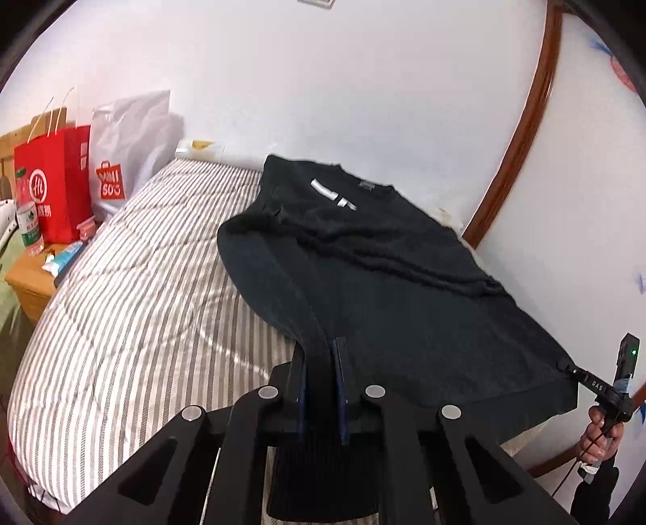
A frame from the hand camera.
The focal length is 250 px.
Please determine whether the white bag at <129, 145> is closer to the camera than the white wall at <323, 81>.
yes
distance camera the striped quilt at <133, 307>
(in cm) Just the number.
17.9
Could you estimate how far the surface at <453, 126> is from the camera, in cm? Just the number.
56.3
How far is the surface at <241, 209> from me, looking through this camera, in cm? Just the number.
37.0
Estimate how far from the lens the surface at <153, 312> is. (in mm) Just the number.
185
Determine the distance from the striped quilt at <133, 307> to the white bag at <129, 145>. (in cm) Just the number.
44.1
